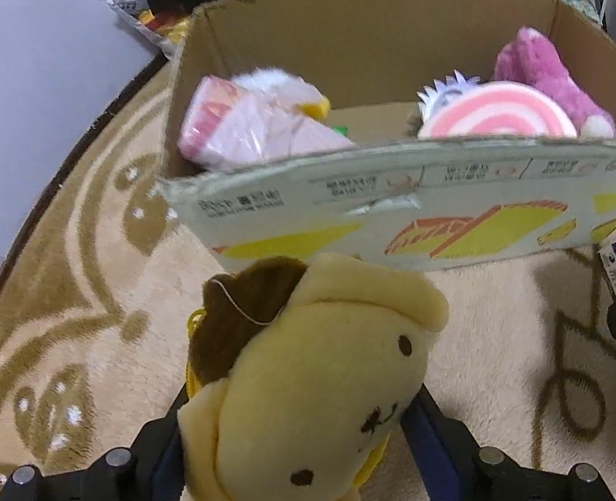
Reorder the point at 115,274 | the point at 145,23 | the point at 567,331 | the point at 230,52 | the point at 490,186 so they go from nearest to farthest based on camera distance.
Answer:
the point at 490,186 → the point at 567,331 → the point at 230,52 → the point at 115,274 → the point at 145,23

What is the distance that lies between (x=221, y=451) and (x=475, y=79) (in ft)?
0.82

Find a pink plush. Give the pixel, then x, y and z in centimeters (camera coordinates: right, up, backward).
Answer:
(547,77), at (13.2, 10.2, -14.5)

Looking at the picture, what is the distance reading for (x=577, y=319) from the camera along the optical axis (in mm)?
165

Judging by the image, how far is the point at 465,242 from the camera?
0.521 feet

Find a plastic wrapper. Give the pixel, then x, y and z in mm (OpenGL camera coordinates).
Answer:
(247, 123), at (-22, 47, -122)

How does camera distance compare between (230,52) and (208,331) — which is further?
(230,52)

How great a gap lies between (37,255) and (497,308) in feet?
1.20

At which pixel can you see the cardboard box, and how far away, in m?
(423, 208), 0.127 m

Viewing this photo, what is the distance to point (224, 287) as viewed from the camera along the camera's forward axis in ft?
0.30

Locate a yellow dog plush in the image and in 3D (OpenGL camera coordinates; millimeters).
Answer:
(309, 408), at (0, -38, -78)

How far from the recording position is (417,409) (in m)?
0.09

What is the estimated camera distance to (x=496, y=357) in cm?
16.3

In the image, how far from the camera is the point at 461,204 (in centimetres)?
12.7

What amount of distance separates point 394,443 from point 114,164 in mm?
318

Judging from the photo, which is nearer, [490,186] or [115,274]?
[490,186]

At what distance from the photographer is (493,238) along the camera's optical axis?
0.520 feet

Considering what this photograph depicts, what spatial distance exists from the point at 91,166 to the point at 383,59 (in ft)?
0.93

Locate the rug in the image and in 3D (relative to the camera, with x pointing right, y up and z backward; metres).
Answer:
(479, 379), at (0.091, -0.065, -0.159)

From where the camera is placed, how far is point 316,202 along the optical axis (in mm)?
115

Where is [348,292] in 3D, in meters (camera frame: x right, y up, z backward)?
(0.011, -0.012, -0.098)

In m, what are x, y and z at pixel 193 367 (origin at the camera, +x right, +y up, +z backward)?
(-0.031, -0.031, -0.088)

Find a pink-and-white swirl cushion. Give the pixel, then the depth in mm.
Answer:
(496,117), 127 mm
